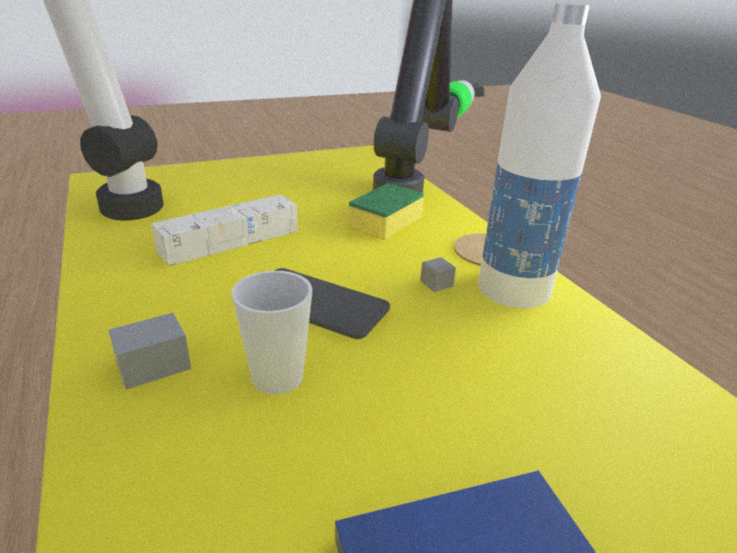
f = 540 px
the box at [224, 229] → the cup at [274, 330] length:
29.9 cm.
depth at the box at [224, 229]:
70.3 cm.
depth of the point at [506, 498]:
37.9 cm.
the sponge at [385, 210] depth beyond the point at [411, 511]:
38.5 cm.
